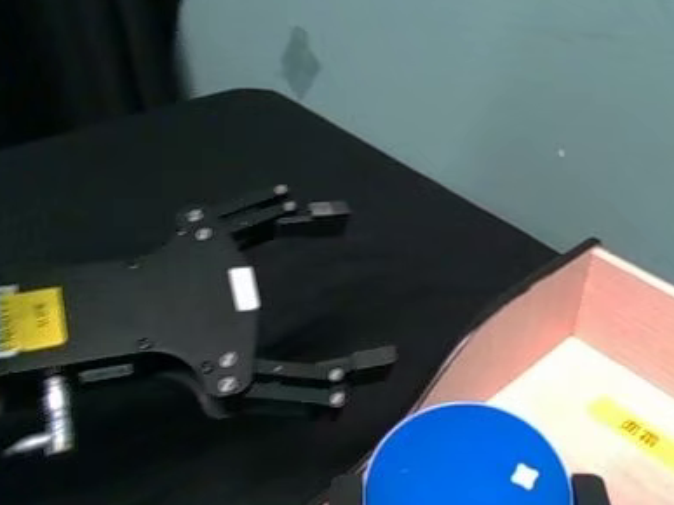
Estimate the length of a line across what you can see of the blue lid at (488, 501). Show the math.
True size ~ 4.6 cm
Edge pixels: (364, 501), (570, 501)
Apparent size = 570 - 364 = 206 px
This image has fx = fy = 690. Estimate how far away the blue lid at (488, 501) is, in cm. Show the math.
Depth = focal length * true size / apparent size = 690 * 4.6 / 206 = 15.4 cm
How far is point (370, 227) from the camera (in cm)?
56.7
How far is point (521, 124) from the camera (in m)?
0.537
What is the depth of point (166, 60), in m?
0.864
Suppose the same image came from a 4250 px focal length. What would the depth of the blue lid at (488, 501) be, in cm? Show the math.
Depth = focal length * true size / apparent size = 4250 * 4.6 / 206 = 94.9 cm
